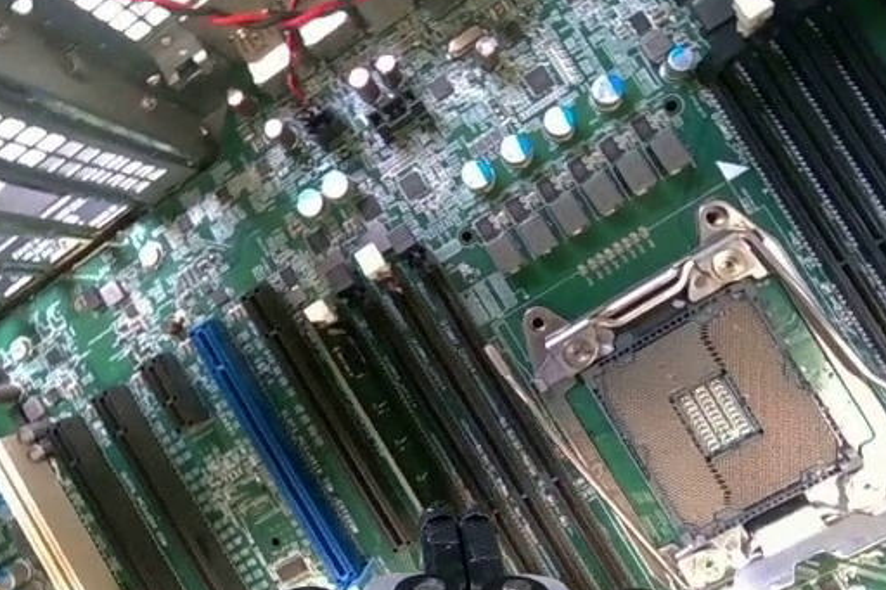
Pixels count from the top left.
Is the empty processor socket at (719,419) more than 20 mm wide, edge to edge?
yes
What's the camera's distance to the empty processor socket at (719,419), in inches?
7.4 in
